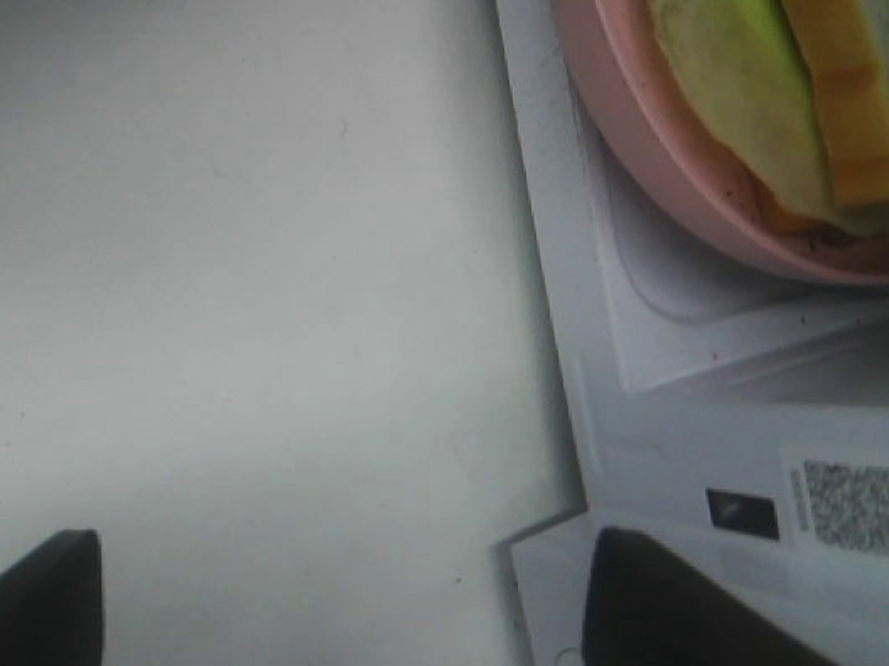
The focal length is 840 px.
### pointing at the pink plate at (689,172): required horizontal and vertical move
Right by 9.4 cm / up by 4.1 cm

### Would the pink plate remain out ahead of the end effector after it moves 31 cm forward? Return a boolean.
False

